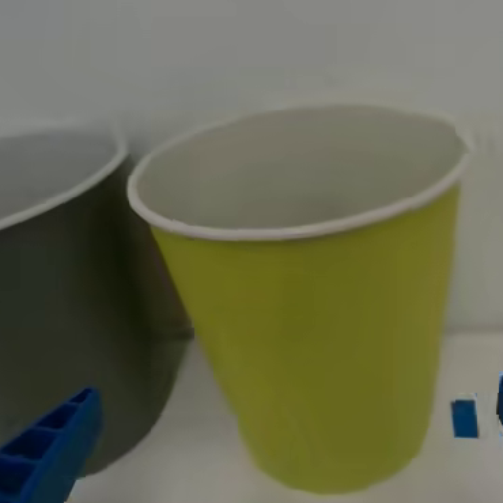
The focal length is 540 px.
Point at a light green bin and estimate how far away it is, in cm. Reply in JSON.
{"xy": [316, 336], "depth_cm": 28.9}
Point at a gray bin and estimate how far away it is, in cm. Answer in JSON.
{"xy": [52, 282], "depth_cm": 32.6}
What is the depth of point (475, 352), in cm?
48.4
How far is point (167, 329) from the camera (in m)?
0.544
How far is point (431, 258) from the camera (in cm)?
29.1
